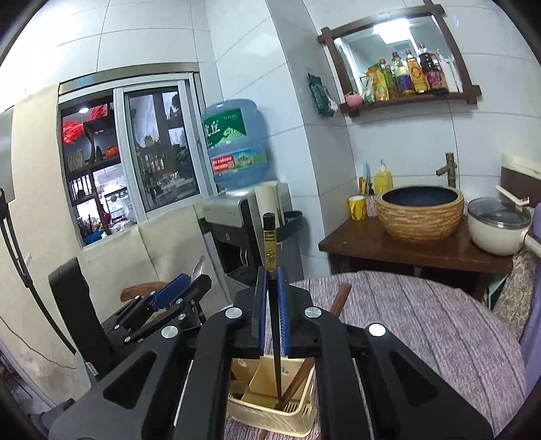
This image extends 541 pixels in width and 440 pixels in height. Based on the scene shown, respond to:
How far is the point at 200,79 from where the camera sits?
93.2cm

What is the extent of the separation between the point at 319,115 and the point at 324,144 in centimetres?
13.6

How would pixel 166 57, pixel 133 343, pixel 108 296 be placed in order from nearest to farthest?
pixel 133 343, pixel 108 296, pixel 166 57

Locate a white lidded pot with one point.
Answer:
[496,224]

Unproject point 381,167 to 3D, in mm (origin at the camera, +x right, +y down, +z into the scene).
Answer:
(558, -261, 919)

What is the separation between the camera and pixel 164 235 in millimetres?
883

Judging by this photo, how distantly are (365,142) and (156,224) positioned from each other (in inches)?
44.09

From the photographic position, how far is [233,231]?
854 millimetres

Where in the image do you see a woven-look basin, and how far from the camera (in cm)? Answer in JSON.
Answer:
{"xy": [419, 213], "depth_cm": 53.1}

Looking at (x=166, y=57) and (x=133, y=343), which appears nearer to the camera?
(x=133, y=343)

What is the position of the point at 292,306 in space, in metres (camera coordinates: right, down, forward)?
(0.009, 0.037, 0.083)

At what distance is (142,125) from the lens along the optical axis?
81.7 cm

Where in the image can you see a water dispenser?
(233,216)

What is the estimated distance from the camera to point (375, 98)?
29.92 inches

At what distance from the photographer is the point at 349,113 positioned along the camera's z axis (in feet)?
3.098

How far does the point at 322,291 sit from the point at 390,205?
37.7 centimetres

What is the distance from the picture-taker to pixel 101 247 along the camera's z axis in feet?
2.203

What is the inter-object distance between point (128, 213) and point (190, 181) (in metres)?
0.368

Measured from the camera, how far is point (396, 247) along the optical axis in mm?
627

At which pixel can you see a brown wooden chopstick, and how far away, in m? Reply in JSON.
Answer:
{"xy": [304, 375], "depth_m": 0.173}

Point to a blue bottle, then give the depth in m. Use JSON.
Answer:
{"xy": [237, 145], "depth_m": 0.789}

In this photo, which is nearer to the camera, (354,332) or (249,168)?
(354,332)

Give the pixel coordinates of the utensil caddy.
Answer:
(270, 402)
